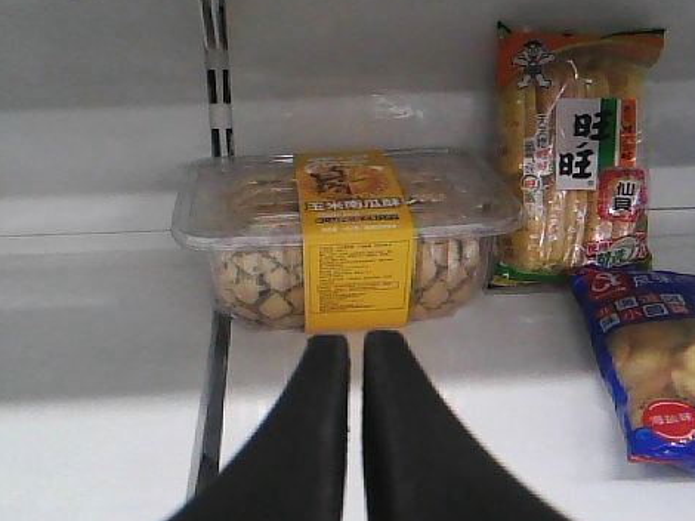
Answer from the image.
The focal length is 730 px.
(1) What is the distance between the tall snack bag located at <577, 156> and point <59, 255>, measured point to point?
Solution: about 43.5 cm
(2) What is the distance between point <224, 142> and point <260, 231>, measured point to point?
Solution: about 15.7 cm
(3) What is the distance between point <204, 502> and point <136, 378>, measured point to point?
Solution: about 43.2 cm
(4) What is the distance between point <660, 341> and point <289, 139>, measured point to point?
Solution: about 32.0 cm
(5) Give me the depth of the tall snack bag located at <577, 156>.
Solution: about 55.2 cm
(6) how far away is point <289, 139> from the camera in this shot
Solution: about 60.1 cm
